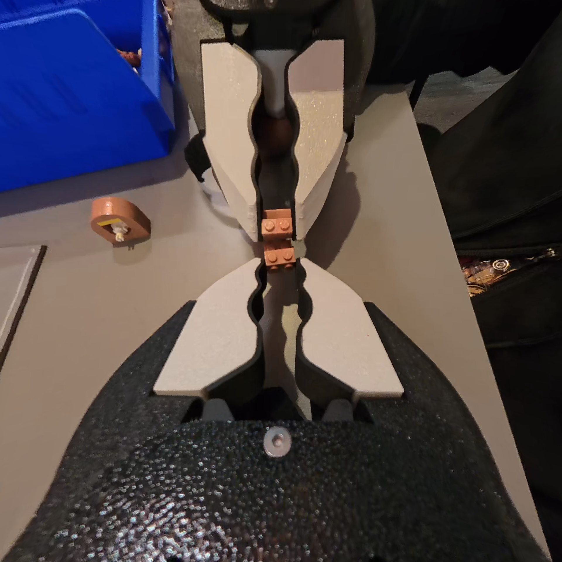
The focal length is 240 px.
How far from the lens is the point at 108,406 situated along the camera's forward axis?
0.193ft

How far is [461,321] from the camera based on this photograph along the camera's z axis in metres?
0.15

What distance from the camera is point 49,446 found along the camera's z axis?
0.14 m

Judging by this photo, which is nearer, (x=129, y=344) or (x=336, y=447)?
(x=336, y=447)

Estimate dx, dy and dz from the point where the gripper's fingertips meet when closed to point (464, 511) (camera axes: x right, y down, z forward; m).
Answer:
(0.032, 0.050, -0.103)

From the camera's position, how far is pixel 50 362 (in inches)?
6.36

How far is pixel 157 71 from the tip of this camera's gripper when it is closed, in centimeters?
19.5

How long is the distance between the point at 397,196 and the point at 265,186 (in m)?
0.11

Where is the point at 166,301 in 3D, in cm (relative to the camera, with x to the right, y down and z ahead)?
(-8.4, 1.5, 17.3)

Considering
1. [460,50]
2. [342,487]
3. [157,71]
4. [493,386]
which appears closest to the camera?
[342,487]

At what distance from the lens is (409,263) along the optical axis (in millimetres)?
170

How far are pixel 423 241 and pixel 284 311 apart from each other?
0.379ft

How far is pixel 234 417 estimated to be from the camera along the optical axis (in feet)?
0.46

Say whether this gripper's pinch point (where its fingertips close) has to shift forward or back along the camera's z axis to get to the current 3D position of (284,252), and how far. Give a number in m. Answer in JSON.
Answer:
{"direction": "back", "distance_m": 0.018}

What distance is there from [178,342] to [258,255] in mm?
114

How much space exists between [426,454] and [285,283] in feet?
0.42

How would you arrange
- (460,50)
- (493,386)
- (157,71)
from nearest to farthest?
(493,386), (157,71), (460,50)

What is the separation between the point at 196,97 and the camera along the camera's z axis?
0.370 feet

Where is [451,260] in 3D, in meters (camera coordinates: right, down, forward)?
(0.122, -0.015, 0.168)

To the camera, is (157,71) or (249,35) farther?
(157,71)

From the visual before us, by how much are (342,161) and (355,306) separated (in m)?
0.17

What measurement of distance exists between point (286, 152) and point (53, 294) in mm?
225

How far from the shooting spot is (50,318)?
17.4cm

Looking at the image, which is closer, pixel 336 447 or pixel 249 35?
pixel 336 447

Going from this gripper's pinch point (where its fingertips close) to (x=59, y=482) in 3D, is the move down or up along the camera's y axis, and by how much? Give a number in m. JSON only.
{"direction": "down", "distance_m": 0.050}

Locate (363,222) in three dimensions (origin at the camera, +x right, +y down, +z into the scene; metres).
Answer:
(0.065, -0.046, 0.185)

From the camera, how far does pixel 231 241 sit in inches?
7.38
